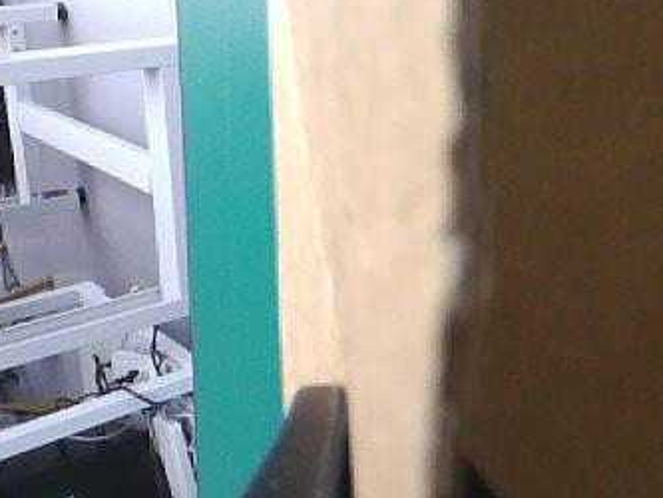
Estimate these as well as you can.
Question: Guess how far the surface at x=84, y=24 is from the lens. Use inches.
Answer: It's 133.6 in away.

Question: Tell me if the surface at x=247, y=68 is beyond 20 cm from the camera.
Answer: Yes

